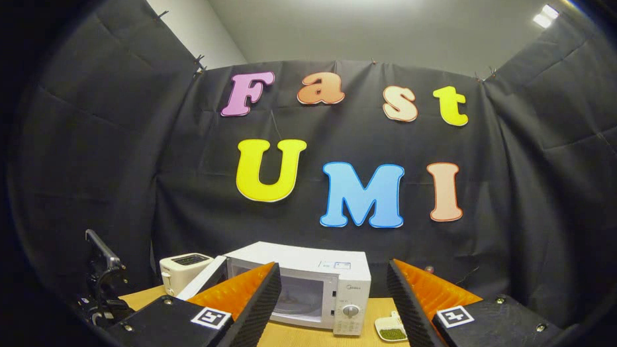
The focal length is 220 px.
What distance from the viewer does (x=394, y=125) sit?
35.05 inches

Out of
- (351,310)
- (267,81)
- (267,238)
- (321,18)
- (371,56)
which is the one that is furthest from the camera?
(371,56)

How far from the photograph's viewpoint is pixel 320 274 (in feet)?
1.52

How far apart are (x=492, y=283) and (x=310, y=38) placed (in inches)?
110.95

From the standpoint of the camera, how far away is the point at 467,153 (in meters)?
0.79

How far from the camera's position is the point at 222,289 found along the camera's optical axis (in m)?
0.10

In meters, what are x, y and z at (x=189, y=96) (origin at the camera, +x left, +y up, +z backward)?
(0.777, 0.551, -1.119)

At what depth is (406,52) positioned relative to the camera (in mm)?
1823

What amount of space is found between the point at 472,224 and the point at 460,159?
346 millimetres

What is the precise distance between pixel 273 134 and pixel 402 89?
70.3cm

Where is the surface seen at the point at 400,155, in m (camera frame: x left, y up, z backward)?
(-0.396, 0.088, -0.852)

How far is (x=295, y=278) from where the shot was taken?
0.56m

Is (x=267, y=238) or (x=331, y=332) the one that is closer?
(x=331, y=332)

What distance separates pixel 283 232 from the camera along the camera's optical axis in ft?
2.77

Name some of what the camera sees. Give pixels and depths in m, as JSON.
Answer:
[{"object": "microwave", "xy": [318, 287], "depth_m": 0.545}]

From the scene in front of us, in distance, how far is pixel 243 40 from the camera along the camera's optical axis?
2.04m

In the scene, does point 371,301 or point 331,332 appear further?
point 371,301

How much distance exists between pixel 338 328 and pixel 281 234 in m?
0.50
